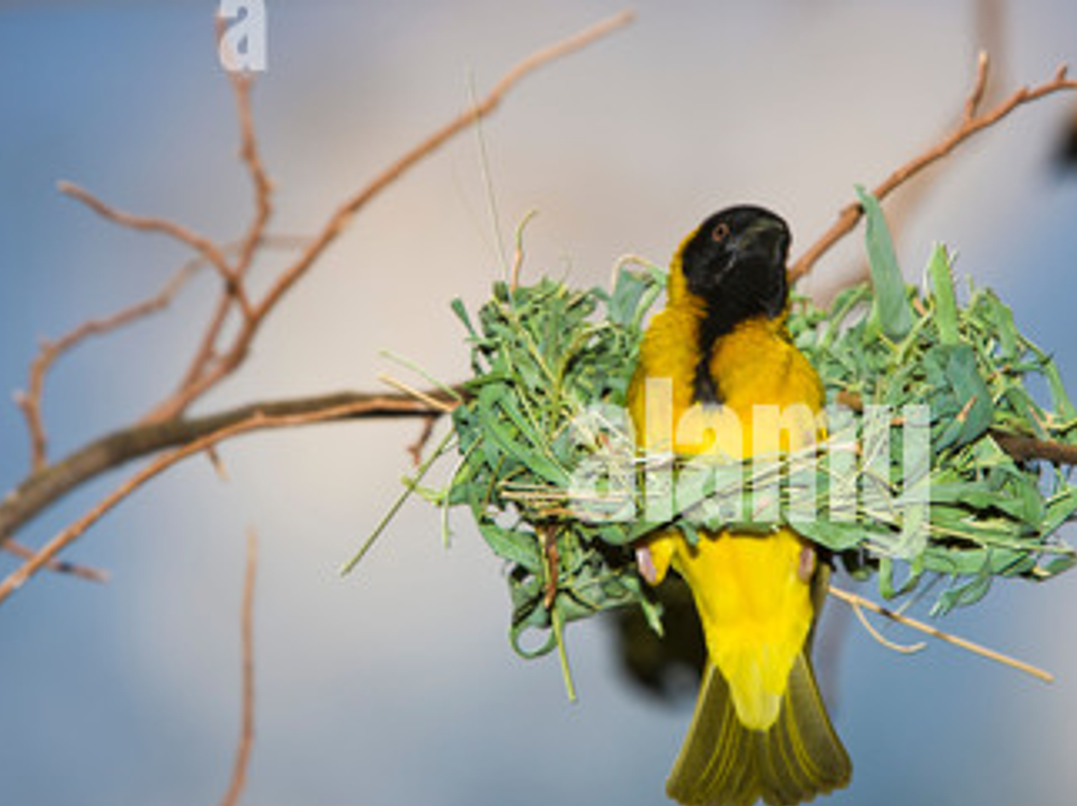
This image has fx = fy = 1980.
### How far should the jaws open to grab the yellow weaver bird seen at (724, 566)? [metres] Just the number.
0.040

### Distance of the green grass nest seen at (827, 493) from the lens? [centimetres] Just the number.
41.0

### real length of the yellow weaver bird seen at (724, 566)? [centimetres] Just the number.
13.4

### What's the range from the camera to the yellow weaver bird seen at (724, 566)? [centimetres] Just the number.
43.8

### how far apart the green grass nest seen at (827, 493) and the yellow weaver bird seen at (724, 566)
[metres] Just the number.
0.039

